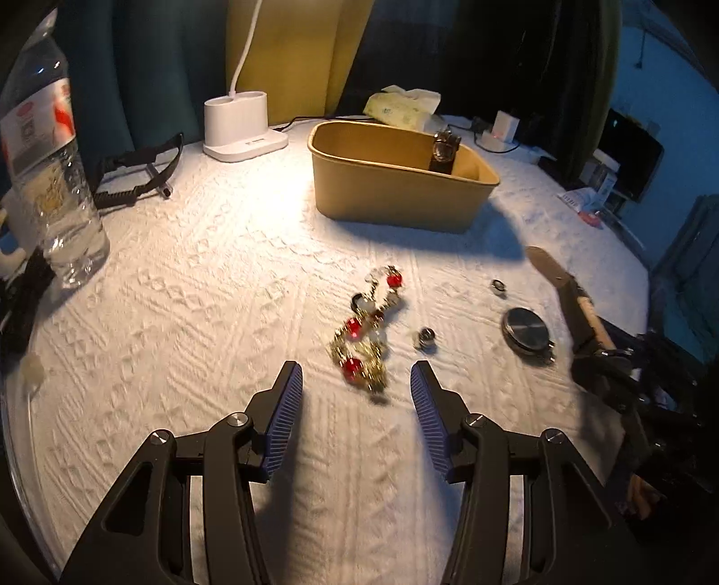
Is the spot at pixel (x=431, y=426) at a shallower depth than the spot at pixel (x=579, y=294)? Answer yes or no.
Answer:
Yes.
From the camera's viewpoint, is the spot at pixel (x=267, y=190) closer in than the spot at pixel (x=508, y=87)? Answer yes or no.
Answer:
Yes.
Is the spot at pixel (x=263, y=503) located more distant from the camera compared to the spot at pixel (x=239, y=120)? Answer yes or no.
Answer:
No.
